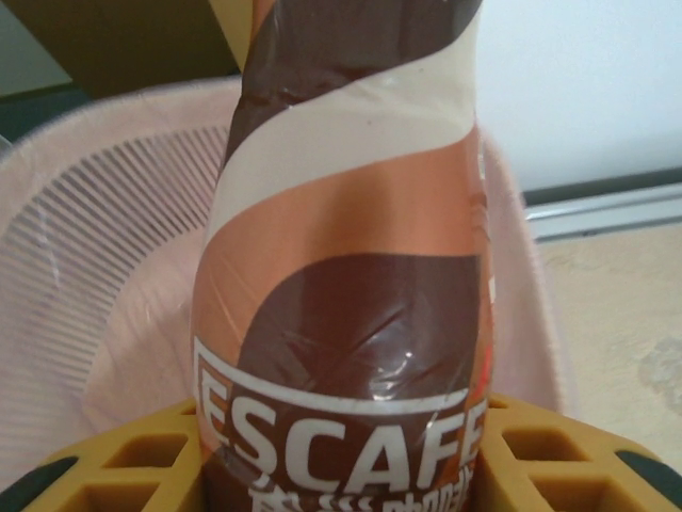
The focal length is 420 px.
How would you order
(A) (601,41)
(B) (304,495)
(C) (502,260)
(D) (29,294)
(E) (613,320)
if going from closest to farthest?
1. (B) (304,495)
2. (C) (502,260)
3. (D) (29,294)
4. (A) (601,41)
5. (E) (613,320)

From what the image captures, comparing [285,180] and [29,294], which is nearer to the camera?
[285,180]

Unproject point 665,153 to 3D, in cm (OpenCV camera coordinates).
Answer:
(38.7, -11.8, 48.4)

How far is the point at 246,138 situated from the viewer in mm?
63

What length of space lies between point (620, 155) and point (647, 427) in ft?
0.992

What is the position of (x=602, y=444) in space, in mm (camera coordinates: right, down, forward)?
(42, 30, 64)

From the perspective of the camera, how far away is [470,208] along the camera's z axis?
0.061m

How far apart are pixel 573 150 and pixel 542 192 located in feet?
0.211

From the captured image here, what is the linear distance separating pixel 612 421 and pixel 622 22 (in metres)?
0.337

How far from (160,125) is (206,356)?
0.631 feet

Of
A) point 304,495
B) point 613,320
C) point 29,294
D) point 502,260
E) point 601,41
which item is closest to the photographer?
point 304,495

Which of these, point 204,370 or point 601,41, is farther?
point 601,41

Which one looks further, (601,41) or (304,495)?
(601,41)

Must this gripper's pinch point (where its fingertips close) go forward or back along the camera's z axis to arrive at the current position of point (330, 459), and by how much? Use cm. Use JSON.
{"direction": "back", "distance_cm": 4.0}

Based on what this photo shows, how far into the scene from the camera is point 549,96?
401 mm

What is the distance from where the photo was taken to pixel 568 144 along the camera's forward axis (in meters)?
0.464

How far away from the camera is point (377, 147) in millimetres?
58

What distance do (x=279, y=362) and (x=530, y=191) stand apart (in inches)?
21.58

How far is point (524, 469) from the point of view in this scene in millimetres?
58

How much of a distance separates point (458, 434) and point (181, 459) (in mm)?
42

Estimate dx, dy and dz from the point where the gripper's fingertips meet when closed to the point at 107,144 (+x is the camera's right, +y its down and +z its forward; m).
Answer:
(-0.123, -0.092, 0.125)

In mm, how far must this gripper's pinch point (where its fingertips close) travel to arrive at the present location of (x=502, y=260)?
89

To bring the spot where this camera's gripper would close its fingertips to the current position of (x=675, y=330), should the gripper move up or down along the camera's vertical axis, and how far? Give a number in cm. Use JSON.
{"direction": "down", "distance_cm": 3.8}

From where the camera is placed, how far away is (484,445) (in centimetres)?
6.5

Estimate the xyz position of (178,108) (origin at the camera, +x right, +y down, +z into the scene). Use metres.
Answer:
(-0.082, -0.075, 0.214)

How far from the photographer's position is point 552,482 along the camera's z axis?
5.8 centimetres

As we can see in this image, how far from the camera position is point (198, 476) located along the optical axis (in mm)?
60
